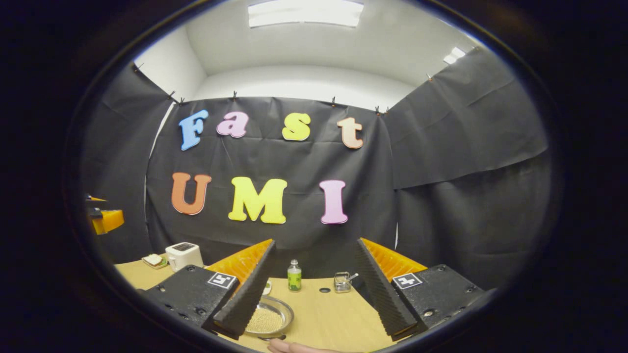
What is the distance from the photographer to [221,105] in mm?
934

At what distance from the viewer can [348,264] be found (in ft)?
2.919

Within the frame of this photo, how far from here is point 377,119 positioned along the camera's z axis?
117.9 cm

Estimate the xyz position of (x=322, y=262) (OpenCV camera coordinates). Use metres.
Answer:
(0.043, 0.586, 0.876)

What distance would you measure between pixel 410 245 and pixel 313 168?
815 millimetres

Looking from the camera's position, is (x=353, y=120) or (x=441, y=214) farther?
(x=353, y=120)

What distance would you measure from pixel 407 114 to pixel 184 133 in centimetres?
162.6

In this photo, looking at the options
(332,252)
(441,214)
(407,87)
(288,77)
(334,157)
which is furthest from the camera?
(407,87)

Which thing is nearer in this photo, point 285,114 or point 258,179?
point 258,179

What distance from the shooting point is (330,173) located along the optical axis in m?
1.032

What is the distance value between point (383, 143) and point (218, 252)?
1467 mm

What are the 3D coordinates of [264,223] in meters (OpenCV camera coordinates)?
(-0.310, 0.303, 0.902)

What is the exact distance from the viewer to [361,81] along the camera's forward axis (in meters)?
1.574

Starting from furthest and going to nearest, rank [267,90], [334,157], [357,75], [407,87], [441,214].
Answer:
[407,87]
[357,75]
[267,90]
[334,157]
[441,214]

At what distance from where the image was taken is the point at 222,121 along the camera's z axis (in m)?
0.936

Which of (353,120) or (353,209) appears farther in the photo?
(353,120)

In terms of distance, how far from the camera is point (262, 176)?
95.8 cm

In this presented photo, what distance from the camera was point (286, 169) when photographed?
3.273ft

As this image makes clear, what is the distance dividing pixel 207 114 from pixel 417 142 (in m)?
1.476

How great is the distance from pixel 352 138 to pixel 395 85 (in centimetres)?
178.8

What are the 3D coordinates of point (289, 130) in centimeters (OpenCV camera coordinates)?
(-18.0, -39.6, 105.7)

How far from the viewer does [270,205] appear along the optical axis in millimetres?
928

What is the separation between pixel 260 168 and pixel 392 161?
0.909m
